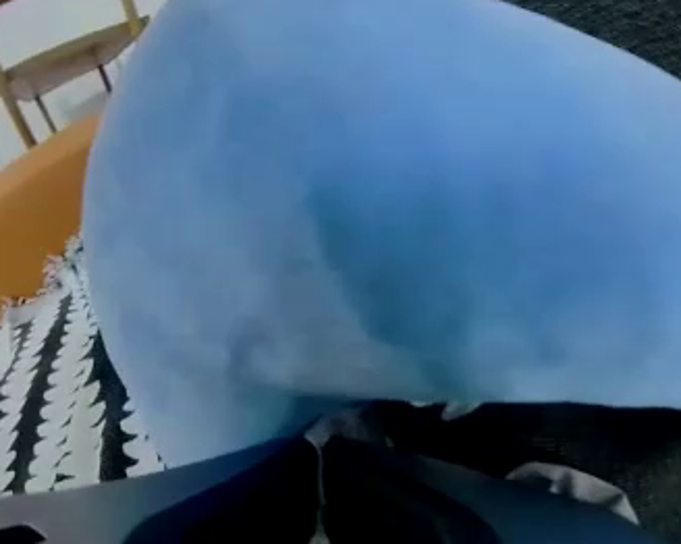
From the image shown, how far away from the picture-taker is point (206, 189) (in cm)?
8.2

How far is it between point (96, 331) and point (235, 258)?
0.770ft

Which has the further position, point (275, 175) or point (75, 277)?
point (75, 277)

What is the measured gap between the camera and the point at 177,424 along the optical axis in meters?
0.11

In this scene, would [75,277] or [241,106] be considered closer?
[241,106]

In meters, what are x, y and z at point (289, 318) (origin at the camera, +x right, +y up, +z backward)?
(-0.014, -0.013, -0.085)

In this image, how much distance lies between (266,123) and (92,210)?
0.09 metres

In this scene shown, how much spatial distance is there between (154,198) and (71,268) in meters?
0.36

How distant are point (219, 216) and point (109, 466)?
6.85 inches

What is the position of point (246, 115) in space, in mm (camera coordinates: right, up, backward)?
(-24, 40, -73)

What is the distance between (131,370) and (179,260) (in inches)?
2.31

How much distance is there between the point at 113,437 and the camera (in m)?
0.15

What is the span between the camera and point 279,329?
87 millimetres

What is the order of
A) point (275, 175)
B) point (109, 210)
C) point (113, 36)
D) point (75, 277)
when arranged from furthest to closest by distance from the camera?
1. point (113, 36)
2. point (75, 277)
3. point (109, 210)
4. point (275, 175)

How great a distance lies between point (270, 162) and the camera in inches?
2.90

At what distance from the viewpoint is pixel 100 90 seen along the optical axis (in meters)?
0.84

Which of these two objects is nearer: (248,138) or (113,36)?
(248,138)

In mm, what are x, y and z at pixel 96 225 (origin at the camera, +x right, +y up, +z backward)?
(-97, 20, -105)

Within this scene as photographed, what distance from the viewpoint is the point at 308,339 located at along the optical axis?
86 millimetres

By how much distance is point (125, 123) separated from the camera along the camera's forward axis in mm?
92

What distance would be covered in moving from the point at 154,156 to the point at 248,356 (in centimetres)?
7.1

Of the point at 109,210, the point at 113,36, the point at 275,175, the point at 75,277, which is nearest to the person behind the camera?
the point at 275,175

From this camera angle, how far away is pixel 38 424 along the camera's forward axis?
0.569ft
